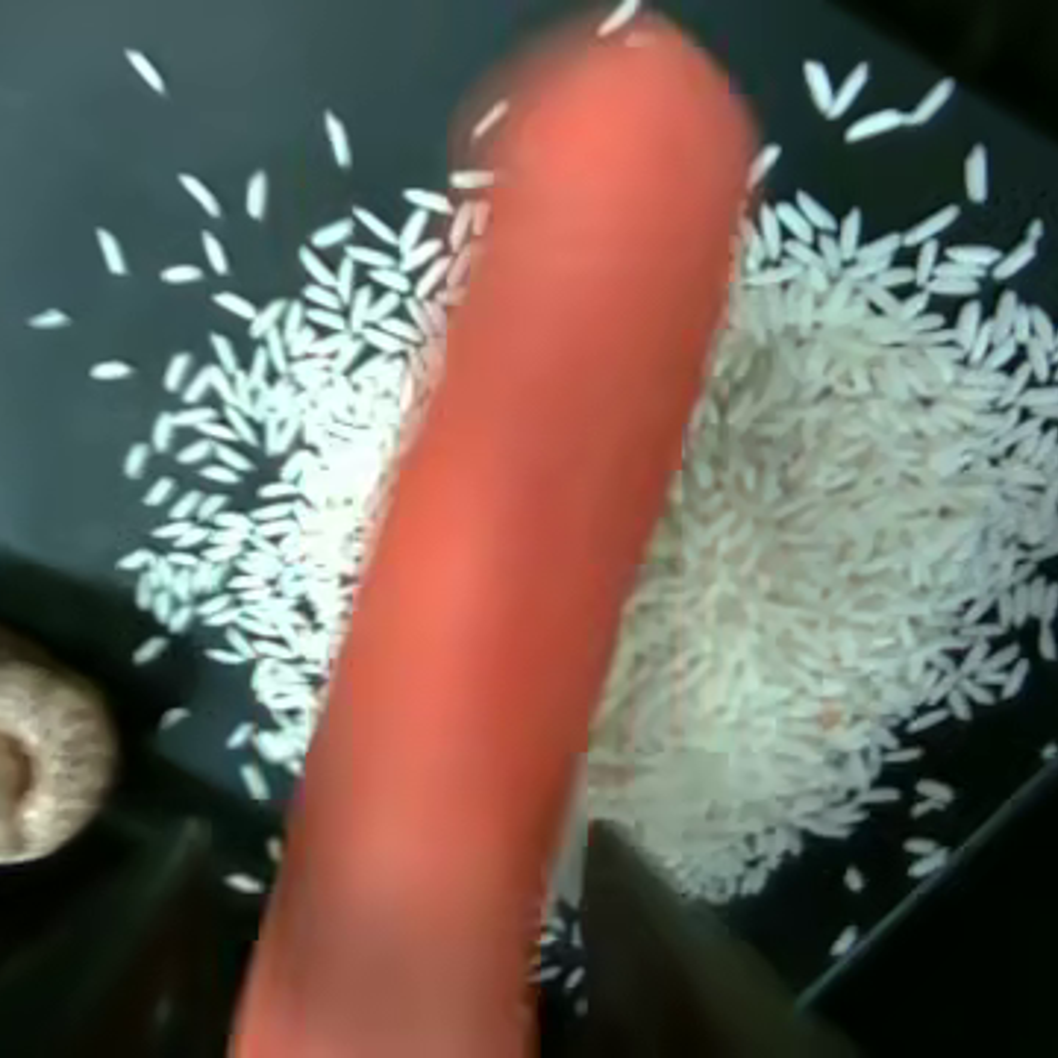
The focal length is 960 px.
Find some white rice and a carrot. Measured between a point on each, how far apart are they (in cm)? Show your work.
White rice: pixel (841, 530), depth ≈ 13.5 cm
Carrot: pixel (486, 530), depth ≈ 11.1 cm
Offset across the image ≈ 5.3 cm
Depth offset = 13.5 − 11.1 = 2.4 cm
Total distance = √(offset across the image² + depth offset²) = √(5.3² + 2.4²) = 5.8 cm
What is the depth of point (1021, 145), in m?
0.115
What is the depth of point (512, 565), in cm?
11.1
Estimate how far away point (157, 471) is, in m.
0.147
